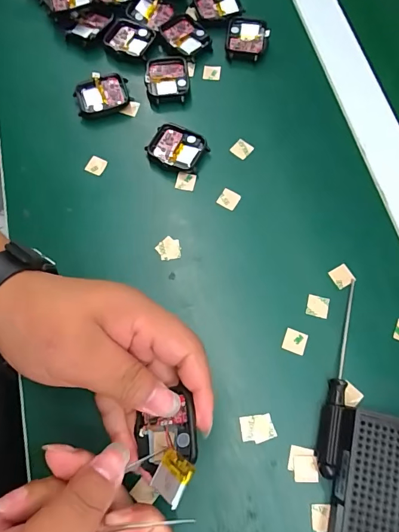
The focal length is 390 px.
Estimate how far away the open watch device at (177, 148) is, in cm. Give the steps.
Edges: (154, 135), (199, 162)
True size ≈ 4.5 cm
Size in the image = sqrt((199 - 154)^2 + (162 - 135)^2) = 52 px
Distance = focal length * true size / size in the image = 390 * 4.5 / 52 = 33.8 cm
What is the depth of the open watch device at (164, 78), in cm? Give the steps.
Edges: (166, 57), (166, 102)
True size ≈ 4.1 cm
Size in the image = 102 - 57 = 45 px
Distance = focal length * true size / size in the image = 390 * 4.1 / 45 = 35.5 cm
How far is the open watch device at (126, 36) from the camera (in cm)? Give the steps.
Edges: (108, 30), (148, 49)
True size ≈ 4.2 cm
Size in the image = sqrt((148 - 108)^2 + (49 - 30)^2) = 44 px
Distance = focal length * true size / size in the image = 390 * 4.2 / 44 = 37.2 cm
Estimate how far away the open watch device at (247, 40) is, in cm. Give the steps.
Edges: (225, 40), (269, 40)
True size ≈ 4.1 cm
Size in the image = 269 - 225 = 44 px
Distance = focal length * true size / size in the image = 390 * 4.1 / 44 = 36.3 cm
